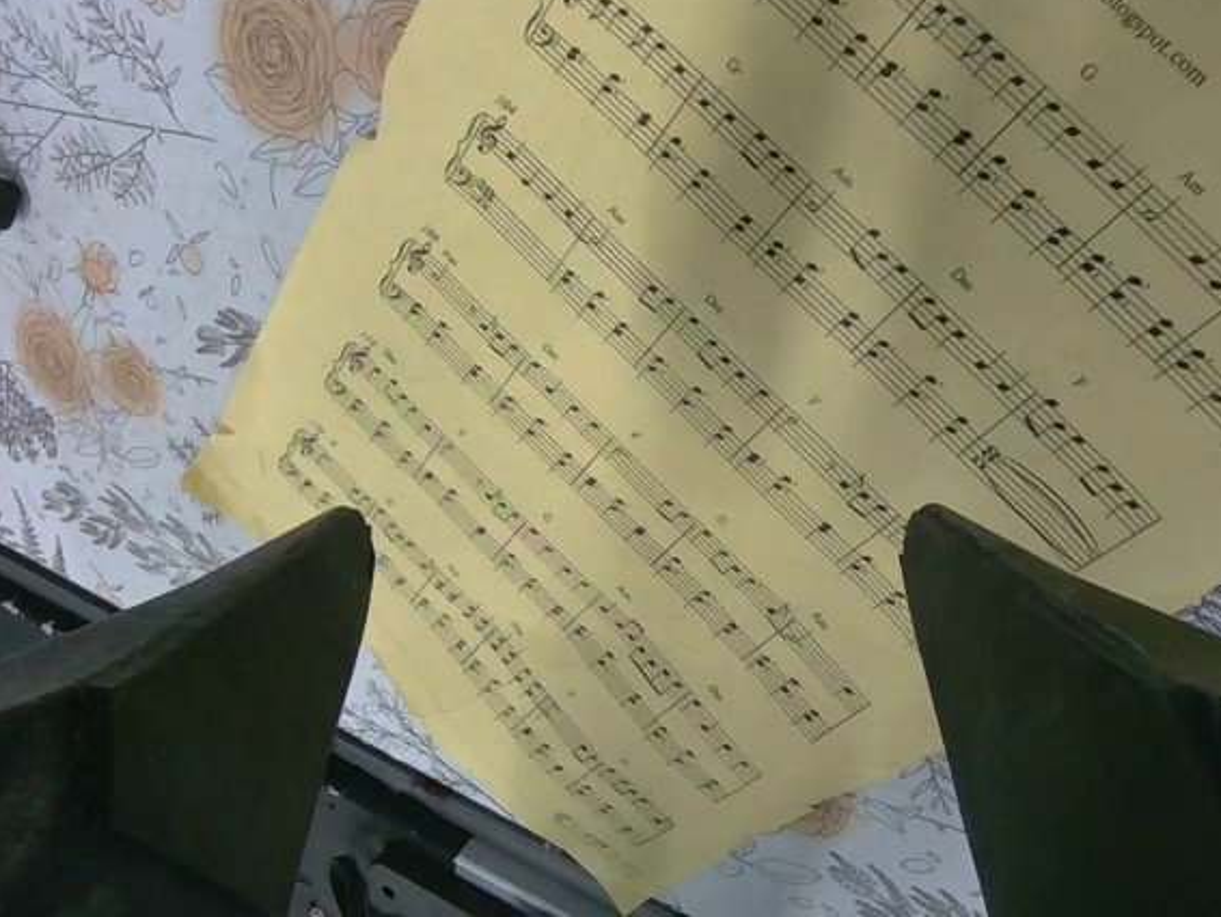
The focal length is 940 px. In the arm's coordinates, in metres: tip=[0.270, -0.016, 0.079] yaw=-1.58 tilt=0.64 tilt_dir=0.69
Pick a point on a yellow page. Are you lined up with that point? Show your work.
Yellow page: at (842, 270)
Spot straight below the gripper: (783, 374)
Error right in the image ≈ 0.012 m
Error up in the image ≈ 0.024 m
Image right, in the arm's axes = (cos(yaw), sin(yaw)) = (cos(-1.58), sin(-1.58)) = (-0.009, -1.000)
Image up, in the arm's axes = (-sin(yaw), cos(yaw)) = (1.000, -0.009)
Move = error right * image right + error up * image up = 0.012 * (-0.009, -1.000) + 0.024 * (1.000, -0.009) = (0.024, -0.012) m
Goal = tip + move = (0.270, -0.016) + (0.024, -0.012) = (0.294, -0.028) m
Length of the move = sqrt(0.024^2 + (-0.012)^2) = 0.027 m
Lined up (within 0.02 m)? 0.027 >= 0.02, so no
